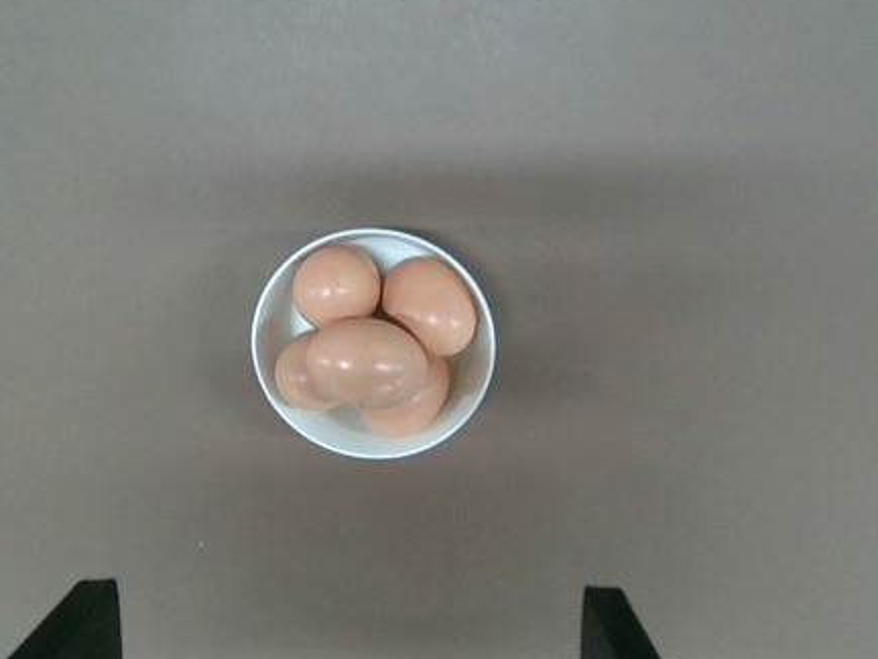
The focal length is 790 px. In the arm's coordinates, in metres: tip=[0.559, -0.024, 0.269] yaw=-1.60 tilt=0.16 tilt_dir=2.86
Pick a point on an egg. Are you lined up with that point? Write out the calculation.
Egg: at (360, 361)
Going straight down, the gripper lands at: (400, 320)
Error right in the picture ~ -0.018 m
Error up in the picture ~ -0.014 m
Picture right, in the arm's axes = (cos(yaw), sin(yaw)) = (cos(-1.60), sin(-1.60)) = (-0.029, -1.000)
Picture up, in the arm's axes = (-sin(yaw), cos(yaw)) = (1.000, -0.029)
Move = error right * picture right + error up * picture up = -0.018 * (-0.029, -1.000) + (-0.014) * (1.000, -0.029) = (-0.013, 0.018) m
Goal = tip + move = (0.559, -0.024) + (-0.013, 0.018) = (0.546, -0.006) m
Distance to move = sqrt((-0.013)**2 + 0.018**2) = 0.022 m
Lined up (within 0.02 m)? 0.022 >= 0.02, so no
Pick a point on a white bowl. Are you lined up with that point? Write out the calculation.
White bowl: at (338, 432)
Going straight down, the gripper lands at: (400, 320)
Error right in the picture ~ -0.033 m
Error up in the picture ~ -0.065 m
Picture right, in the arm's axes = (cos(yaw), sin(yaw)) = (cos(-1.60), sin(-1.60)) = (-0.029, -1.000)
Picture up, in the arm's axes = (-sin(yaw), cos(yaw)) = (1.000, -0.029)
Move = error right * picture right + error up * picture up = -0.033 * (-0.029, -1.000) + (-0.065) * (1.000, -0.029) = (-0.064, 0.035) m
Goal = tip + move = (0.559, -0.024) + (-0.064, 0.035) = (0.495, 0.011) m
Distance to move = sqrt((-0.064)**2 + 0.035**2) = 0.073 m
Lined up (within 0.02 m)? 0.073 >= 0.02, so no
